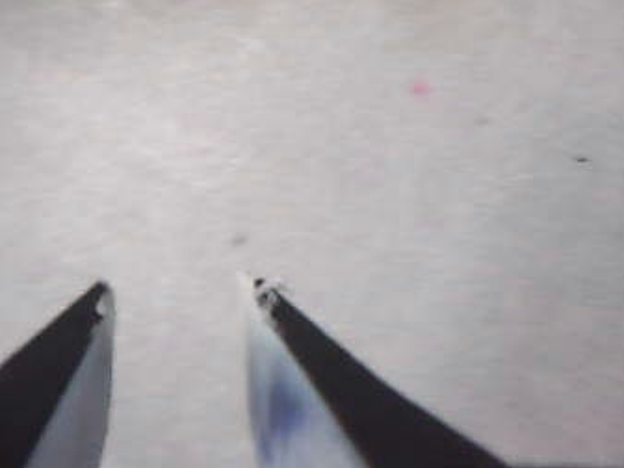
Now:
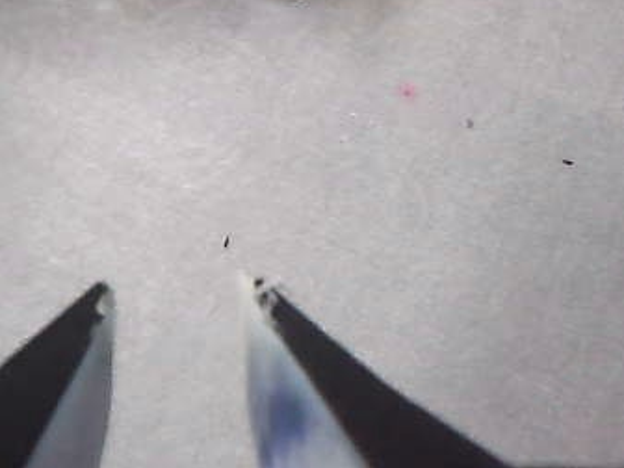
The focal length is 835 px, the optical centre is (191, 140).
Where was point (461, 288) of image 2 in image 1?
[475, 286]
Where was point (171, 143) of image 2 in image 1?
[184, 142]
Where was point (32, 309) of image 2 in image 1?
[46, 307]
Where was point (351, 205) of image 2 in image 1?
[365, 202]
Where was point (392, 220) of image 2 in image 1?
[406, 217]
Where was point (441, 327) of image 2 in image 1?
[455, 325]
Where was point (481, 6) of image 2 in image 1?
[494, 3]
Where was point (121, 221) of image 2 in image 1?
[134, 220]
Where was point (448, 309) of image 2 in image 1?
[463, 306]
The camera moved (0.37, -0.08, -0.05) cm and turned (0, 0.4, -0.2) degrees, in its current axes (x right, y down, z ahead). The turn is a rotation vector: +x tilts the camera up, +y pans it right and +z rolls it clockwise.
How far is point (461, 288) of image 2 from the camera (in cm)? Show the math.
Match in image 1: (475, 286)
Lens distortion: small
Corrected for the turn = (475, 286) rotated by (0, -0.4, 0.2) degrees = (468, 287)
Shift in x = 468 - 461 = 7 px, too small to triangulate
Depth ≈ 41.7 cm
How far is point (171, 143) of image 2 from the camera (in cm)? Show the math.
Match in image 1: (184, 142)
Lens distortion: small
Corrected for the turn = (184, 142) rotated by (0, -0.4, 0.2) degrees = (178, 142)
Shift in x = 178 - 171 = 7 px, too small to triangulate
Depth ≈ 44.8 cm
